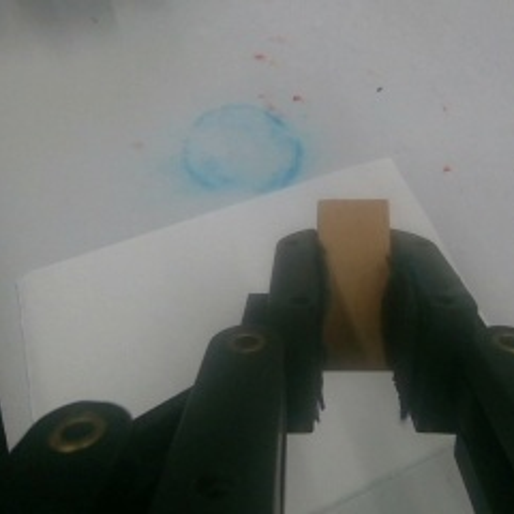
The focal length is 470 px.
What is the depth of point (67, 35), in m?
0.21
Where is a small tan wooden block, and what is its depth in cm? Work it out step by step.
Position in the image: (354, 275)
Opposite edges: (354, 200), (354, 369)
Apparent size = 369 - 200 = 169 px
Physical size ≈ 3.6 cm
Depth = focal length · physical size / apparent size = 470 · 3.6 / 169 = 10.0 cm
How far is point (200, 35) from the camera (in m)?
0.21
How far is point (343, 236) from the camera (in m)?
0.10
